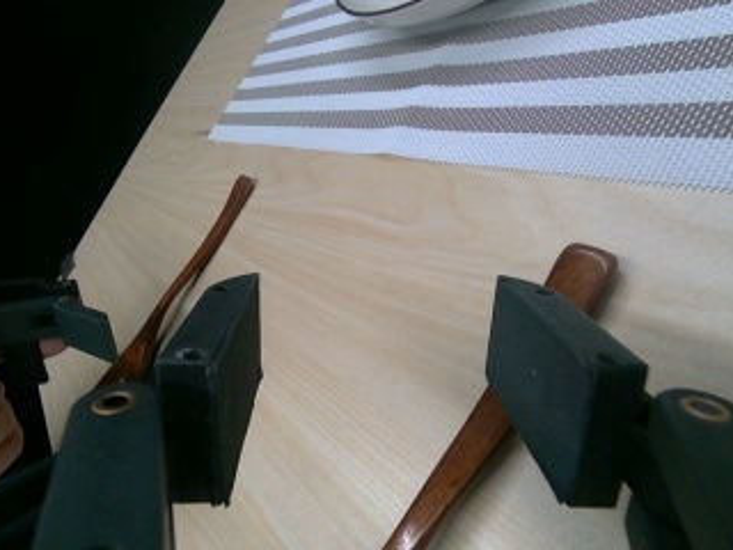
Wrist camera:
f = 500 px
The spot at pixel (626, 415) or the handle @ (482, 422): which one is nearer the camera? It looks like the spot at pixel (626, 415) is nearer.
The spot at pixel (720, 223) or the spot at pixel (557, 111): which one is nearer the camera? It looks like the spot at pixel (720, 223) is nearer.
The spot at pixel (367, 104) or the spot at pixel (303, 395): which one is nearer the camera? It looks like the spot at pixel (303, 395) is nearer.
How far away does the spot at pixel (569, 207) sit from the point where this was shot? Round it. The spot at pixel (569, 207) sits about 16 cm away.
Not the pixel distance, the real one: how far is the spot at pixel (626, 415) from the handle @ (482, 422)? Round it. Best guess: 7 cm.
Distance of the spot at pixel (557, 111) relative to the spot at pixel (720, 223)? Round it. ~7 cm
Is distance camera to the spot at pixel (683, 147) smaller than 33 cm? Yes or no? Yes.
